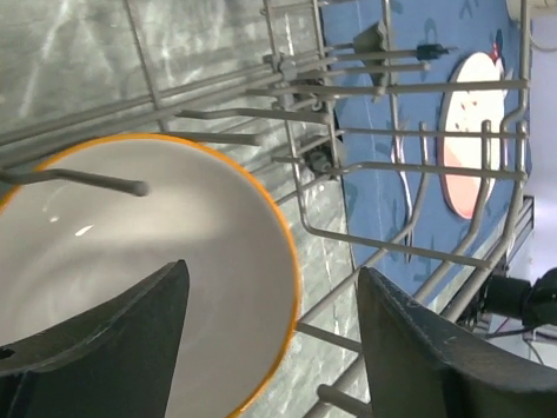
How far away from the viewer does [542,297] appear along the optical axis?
0.626 meters

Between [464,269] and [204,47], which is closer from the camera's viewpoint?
[204,47]

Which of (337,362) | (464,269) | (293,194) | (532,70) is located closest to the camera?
(293,194)

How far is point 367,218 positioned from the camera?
43.4 cm

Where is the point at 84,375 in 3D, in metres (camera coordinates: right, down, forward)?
(-0.033, 0.028, 0.078)

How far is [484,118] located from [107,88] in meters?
0.529

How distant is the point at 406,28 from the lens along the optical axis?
1.470 feet

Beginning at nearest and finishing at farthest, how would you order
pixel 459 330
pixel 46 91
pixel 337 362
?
1. pixel 459 330
2. pixel 46 91
3. pixel 337 362

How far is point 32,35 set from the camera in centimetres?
21.2

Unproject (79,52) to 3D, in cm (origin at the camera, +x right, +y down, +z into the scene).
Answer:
(-9.7, -7.6, 22.8)

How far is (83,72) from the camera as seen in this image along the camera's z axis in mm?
230

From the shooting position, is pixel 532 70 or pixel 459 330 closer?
pixel 459 330

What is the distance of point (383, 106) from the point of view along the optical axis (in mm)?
430

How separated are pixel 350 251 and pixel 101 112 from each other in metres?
0.258

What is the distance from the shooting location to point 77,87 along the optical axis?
0.229m

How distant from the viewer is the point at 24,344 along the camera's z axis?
0.276ft

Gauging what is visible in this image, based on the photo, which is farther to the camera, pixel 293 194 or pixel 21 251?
pixel 293 194

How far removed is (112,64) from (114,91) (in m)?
0.014

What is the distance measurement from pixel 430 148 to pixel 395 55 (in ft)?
0.826

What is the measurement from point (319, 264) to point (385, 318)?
28.6cm

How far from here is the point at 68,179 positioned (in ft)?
0.510

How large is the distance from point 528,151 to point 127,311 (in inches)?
35.47

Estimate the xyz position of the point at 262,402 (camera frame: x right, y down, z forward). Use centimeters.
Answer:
(-1.3, 15.2, 35.7)
